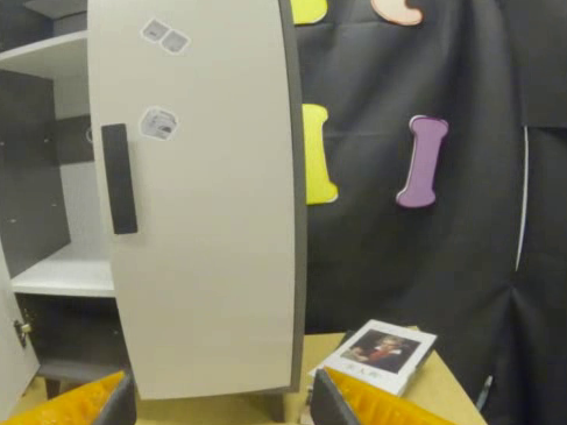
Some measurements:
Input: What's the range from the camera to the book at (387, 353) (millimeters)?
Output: 701 mm.
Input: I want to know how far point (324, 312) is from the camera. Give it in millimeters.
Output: 1139 mm.
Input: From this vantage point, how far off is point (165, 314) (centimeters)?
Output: 48.5 cm.
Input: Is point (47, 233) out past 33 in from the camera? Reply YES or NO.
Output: NO.
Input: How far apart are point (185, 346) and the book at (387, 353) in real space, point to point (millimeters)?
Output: 425 mm.
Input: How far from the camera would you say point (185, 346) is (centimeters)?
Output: 50.2 cm.
